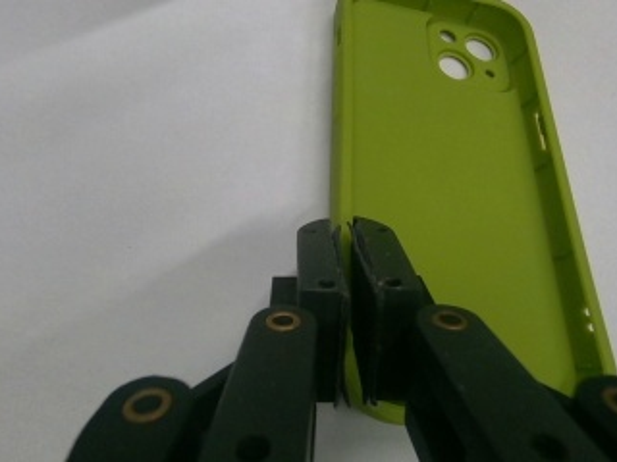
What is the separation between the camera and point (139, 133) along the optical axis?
0.396ft

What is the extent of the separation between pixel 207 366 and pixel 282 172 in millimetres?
59

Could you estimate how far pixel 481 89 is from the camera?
155 mm

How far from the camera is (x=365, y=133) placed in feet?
0.43

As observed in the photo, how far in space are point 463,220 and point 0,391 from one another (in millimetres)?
122

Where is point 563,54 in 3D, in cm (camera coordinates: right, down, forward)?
(10.9, -7.6, 18.0)

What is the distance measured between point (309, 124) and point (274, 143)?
0.047 feet

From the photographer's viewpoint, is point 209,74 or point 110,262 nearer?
point 110,262

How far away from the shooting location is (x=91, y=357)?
9.6 centimetres

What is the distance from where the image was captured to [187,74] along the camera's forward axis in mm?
133

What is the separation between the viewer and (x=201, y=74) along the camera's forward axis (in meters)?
0.13

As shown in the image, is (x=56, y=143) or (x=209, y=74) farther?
(x=209, y=74)

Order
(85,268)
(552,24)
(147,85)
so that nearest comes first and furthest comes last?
(85,268), (147,85), (552,24)

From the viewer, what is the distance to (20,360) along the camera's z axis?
0.302 ft

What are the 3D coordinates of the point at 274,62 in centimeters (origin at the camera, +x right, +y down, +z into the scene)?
(-1.2, -5.8, 14.3)

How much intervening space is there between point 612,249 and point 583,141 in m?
0.04

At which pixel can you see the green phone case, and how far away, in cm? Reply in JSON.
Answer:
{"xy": [457, 181], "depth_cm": 12.8}

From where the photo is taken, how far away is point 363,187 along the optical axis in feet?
0.40
